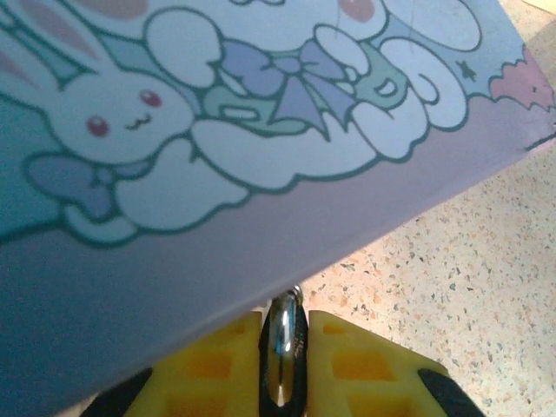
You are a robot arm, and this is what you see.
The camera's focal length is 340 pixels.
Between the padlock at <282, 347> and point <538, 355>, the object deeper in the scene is point <538, 355>.
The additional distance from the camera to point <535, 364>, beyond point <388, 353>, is 0.095 m.
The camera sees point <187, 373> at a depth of 0.064 m.
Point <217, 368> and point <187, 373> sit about 0.008 m from each other.
